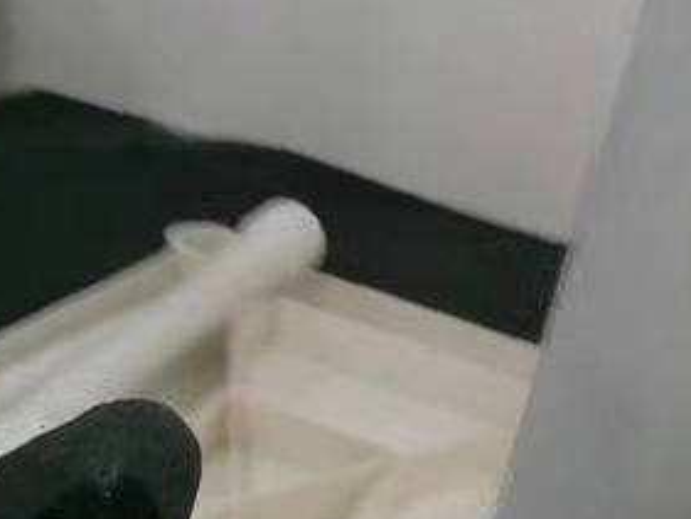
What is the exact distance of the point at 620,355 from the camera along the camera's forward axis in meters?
0.08

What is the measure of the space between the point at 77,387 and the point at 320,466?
122 millimetres

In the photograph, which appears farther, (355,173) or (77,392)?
(355,173)

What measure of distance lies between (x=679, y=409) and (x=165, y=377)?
1.498ft

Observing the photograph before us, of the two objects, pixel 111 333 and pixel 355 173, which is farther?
pixel 355 173

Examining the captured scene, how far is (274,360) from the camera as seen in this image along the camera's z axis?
1.907 ft

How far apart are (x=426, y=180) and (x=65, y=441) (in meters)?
0.80

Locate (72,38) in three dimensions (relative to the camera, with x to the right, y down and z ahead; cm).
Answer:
(-24.0, -19.4, 92.5)

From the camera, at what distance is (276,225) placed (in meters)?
0.62

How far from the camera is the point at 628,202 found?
0.08m

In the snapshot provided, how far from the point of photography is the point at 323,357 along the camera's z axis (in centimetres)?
59.0

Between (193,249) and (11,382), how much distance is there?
0.15m

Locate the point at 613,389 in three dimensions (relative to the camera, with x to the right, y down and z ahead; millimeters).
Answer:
(23, 11, 83)

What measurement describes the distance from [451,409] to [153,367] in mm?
165

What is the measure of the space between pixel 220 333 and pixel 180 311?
2.8cm

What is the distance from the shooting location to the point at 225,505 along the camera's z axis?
457mm

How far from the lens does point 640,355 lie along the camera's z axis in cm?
8.1

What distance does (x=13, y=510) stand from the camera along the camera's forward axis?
0.08 metres

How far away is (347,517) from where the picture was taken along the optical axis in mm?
453

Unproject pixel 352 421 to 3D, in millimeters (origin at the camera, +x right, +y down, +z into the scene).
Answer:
(4, 88, 539)
